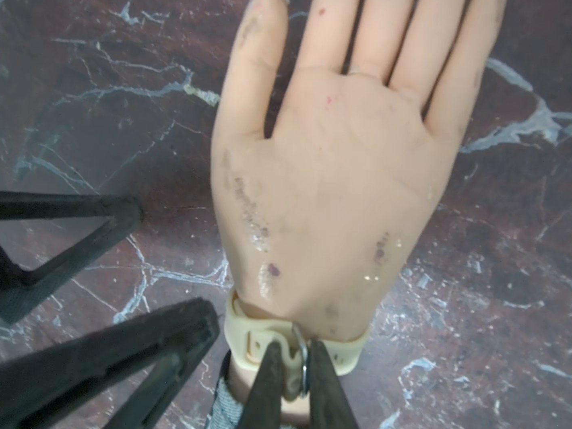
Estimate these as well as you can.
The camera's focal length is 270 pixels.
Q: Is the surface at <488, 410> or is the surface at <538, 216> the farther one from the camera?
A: The surface at <488, 410>.
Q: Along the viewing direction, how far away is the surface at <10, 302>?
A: 0.138m.
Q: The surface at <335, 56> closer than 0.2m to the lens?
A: Yes.
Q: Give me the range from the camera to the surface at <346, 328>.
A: 0.101m.
